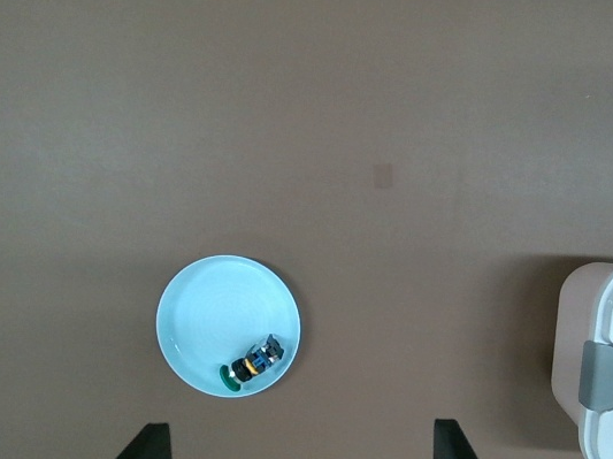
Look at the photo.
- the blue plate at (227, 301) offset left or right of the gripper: 13 centimeters left
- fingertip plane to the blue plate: 41 centimeters
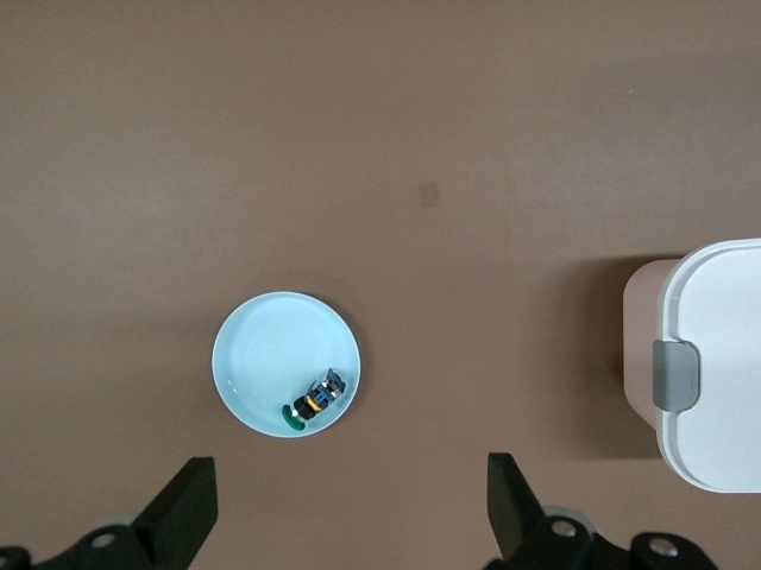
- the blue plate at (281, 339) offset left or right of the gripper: 12 centimeters left
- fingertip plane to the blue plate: 41 centimeters
